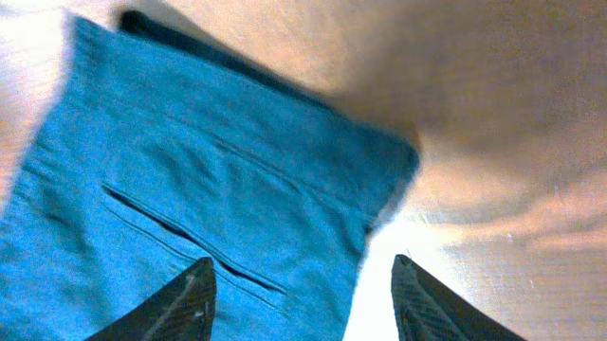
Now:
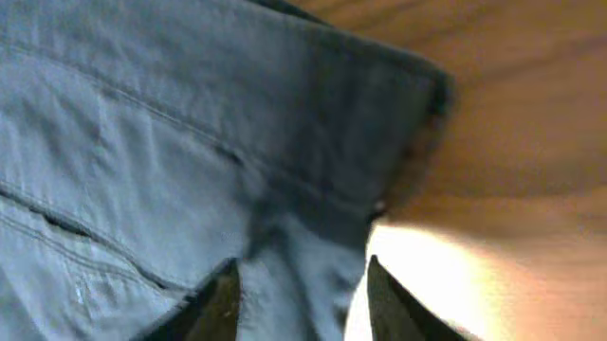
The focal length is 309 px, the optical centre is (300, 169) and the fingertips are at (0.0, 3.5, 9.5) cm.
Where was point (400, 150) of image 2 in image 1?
[389, 185]
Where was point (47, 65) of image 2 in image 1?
[184, 130]
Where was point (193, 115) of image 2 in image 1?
[273, 162]
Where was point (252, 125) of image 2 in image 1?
[308, 169]
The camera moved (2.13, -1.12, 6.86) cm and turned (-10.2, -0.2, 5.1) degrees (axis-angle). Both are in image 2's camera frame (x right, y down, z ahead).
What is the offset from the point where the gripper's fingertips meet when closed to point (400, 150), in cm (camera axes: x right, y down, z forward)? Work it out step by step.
In image 1: (389, 185)
Lens distortion: too large to triangulate
Depth ≈ 9.8 cm
Right of the camera = (x − centre x) × depth / focal length = (400 − 300) × 9.8 / 309 = 3.2 cm
Down from the camera = (y − centre y) × depth / focal length = (150 − 169) × 9.8 / 309 = -0.6 cm
From the fingertips = (right, down, depth) − fingertips = (3.2, -0.6, 9.8) − (0.0, 3.5, 9.5) = (3.2, -4.1, 0.3) cm
Is that point where the fingertips would close? no
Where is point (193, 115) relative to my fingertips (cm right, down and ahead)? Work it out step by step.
In image 1: (273, 162)
Lens distortion: small
Corrected for the turn = (273, 162) rotated by (10.2, 0.2, -5.1) degrees = (271, 109)
Parallax in x = 271 − 193 = 78 px
Pixels from centre = 271 − 300 = -29 px
Depth = (focal length × move right − pixels from centre × move ahead) / parallax = (309 × 2.13 − (-29) × 6.86) / 78 = (658.17 − (-198.94)) / 78 = 857.11 / 78 = 11.0 cm
Right of the camera = (x − centre x) × depth / focal length = (193 − 300) × 11.0 / 309 = -3.8 cm
Down from the camera = (y − centre y) × depth / focal length = (115 − 169) × 11.0 / 309 = -1.9 cm
From the fingertips = (right, down, depth) − fingertips = (-3.8, -1.9, 11.0) − (0.0, 3.5, 9.5) = (-3.8, -5.4, 1.5) cm
Is that point where the fingertips would close? no
